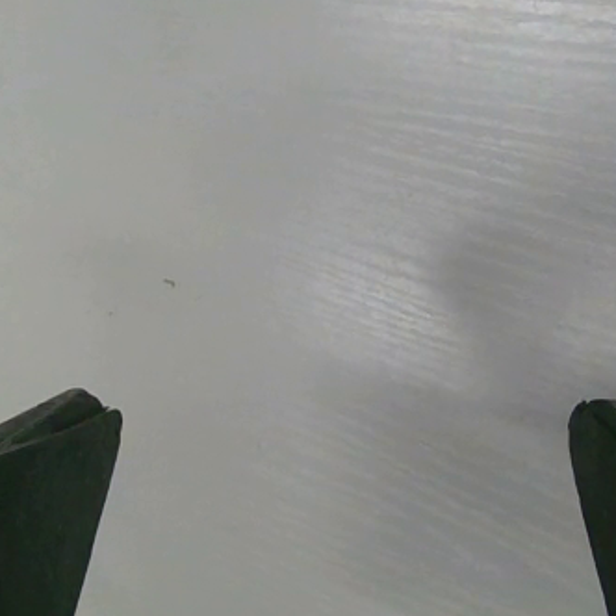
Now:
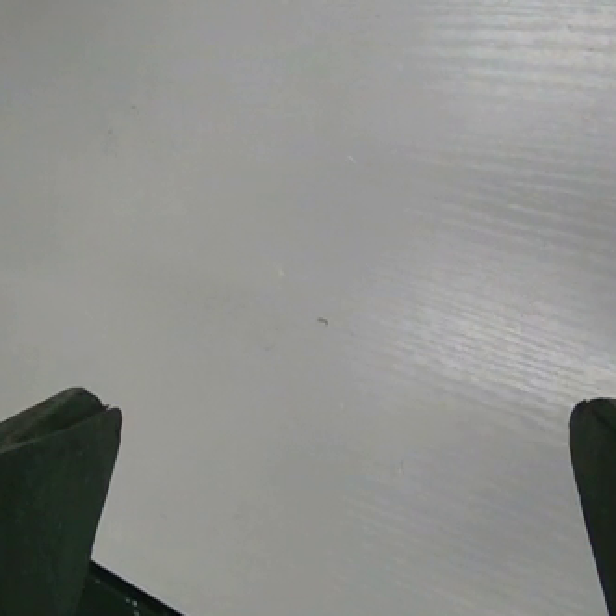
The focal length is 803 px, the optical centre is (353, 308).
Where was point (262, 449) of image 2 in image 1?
hidden
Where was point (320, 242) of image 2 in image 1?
[163, 190]
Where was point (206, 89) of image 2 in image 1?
[33, 9]
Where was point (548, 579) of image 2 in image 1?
[417, 575]
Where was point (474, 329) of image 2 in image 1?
[333, 293]
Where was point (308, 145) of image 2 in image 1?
[148, 76]
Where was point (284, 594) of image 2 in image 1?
[139, 587]
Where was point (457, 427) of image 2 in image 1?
[317, 405]
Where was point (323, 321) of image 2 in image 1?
[170, 283]
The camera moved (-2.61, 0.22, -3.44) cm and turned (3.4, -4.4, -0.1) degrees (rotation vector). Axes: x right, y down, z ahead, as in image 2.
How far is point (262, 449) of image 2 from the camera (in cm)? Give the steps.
In image 1: hidden, so can't triangulate
Depth ≈ 30.3 cm
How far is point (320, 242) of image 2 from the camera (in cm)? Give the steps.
In image 1: (163, 190)
Lens distortion: small
Without the rotation = (163, 190) rotated by (-3.4, 4.4, 0.1) degrees = (228, 239)
Disparity in x = 228 − 320 = -92 px
Pixels from centre = 228 − 353 = -125 px
Depth = (focal length × move right − pixels from centre × move ahead) / disparity = (803 × (-2.61) − (-125) × (-3.44)) / (-92) = (-2095.83 − 430) / (-92) = -2525.83 / (-92) = 27.5 cm
